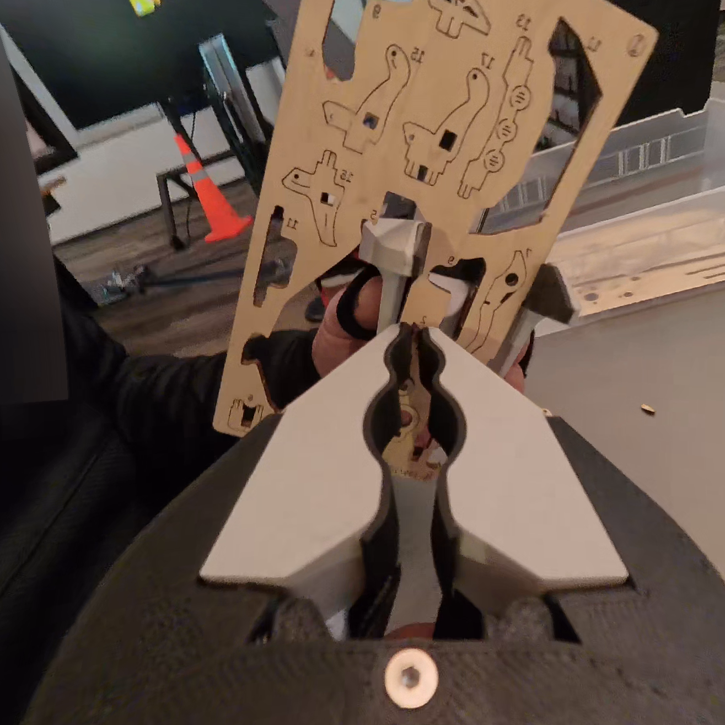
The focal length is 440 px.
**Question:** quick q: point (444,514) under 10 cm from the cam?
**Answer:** yes

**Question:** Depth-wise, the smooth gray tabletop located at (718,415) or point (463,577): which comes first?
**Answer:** point (463,577)

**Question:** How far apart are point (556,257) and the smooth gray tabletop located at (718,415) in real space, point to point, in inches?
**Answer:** 6.5 in

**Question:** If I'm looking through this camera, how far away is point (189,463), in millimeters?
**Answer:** 322 mm

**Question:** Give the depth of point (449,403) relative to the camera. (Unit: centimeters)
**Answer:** 9.8 cm

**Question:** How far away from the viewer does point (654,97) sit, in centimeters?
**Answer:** 51.9 cm

